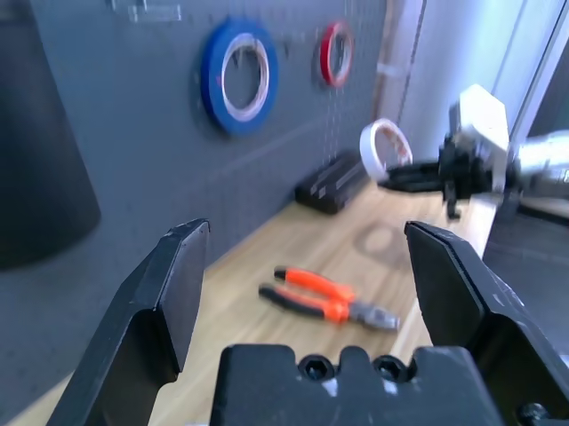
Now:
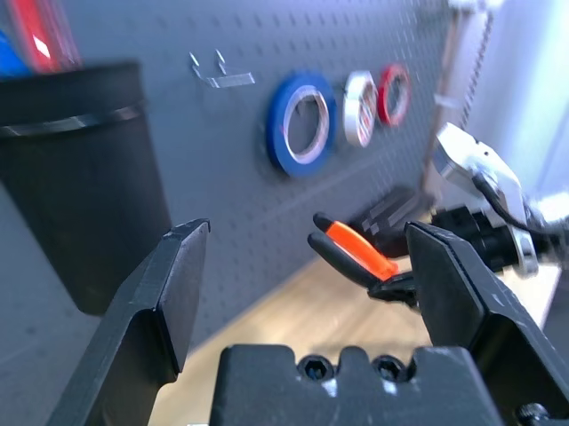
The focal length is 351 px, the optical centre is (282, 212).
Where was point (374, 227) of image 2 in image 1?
[322, 191]
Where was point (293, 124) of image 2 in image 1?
[231, 76]
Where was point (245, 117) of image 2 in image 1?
[177, 64]
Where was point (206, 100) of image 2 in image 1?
[128, 39]
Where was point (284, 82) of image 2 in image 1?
[218, 28]
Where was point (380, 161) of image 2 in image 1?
[326, 125]
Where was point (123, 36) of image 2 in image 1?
out of view
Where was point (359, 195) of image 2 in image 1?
[305, 159]
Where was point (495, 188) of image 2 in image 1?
moved
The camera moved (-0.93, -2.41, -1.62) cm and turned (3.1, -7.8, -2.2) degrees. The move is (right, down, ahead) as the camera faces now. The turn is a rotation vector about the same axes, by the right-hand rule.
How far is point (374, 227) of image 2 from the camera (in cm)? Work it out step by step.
Match in image 1: (322, 191)
Lens distortion: small
Without the rotation = (322, 191) rotated by (-3.1, 7.8, 2.2) degrees = (372, 212)
Parallax in y = 212 - 227 = -15 px
Pixels from centre = 212 - 212 = 0 px
Depth = (focal length · move down - pixels from centre · move ahead) / parallax = (351 · (-2.41) - 0 · (-1.62)) / (-15) = (-845.91 - 0) / (-15) = -845.91 / (-15) = 56.4 cm
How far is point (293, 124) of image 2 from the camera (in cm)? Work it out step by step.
Match in image 1: (231, 76)
Lens distortion: small
Without the rotation = (231, 76) rotated by (-3.1, 7.8, 2.2) degrees = (284, 98)
Parallax in y = 98 - 124 = -26 px
Pixels from centre = 98 - 212 = -114 px
Depth = (focal length · move down - pixels from centre · move ahead) / parallax = (351 · (-2.41) - (-114) · (-1.62)) / (-26) = (-845.91 - 184.68) / (-26) = -1030.59 / (-26) = 39.6 cm
